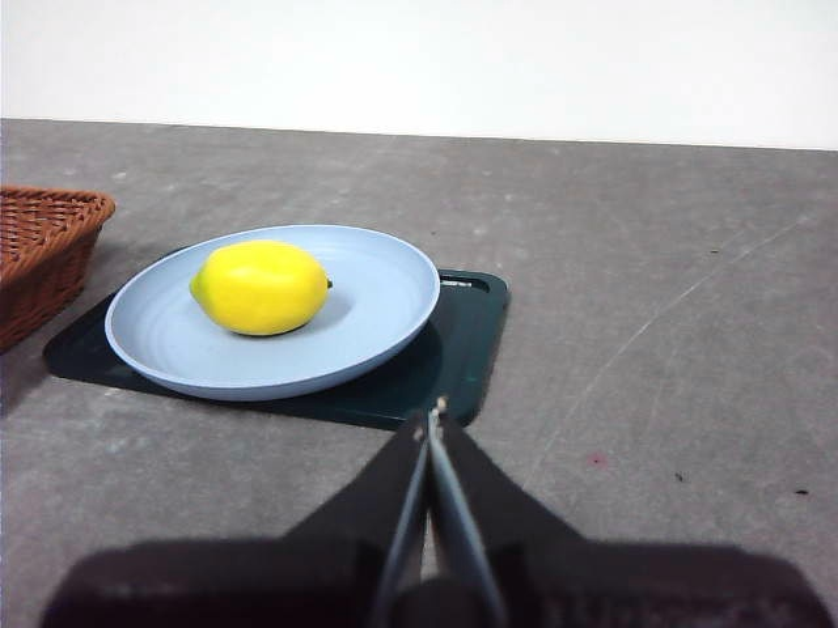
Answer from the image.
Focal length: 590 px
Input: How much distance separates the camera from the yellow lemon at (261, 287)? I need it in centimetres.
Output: 33.4 centimetres
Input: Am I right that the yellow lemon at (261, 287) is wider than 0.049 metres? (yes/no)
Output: yes
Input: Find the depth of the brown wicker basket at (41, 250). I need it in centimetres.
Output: 35.3 centimetres
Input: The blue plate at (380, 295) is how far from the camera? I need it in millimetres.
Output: 395 millimetres
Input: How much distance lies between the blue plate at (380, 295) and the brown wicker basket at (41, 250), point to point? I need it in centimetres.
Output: 20.4 centimetres
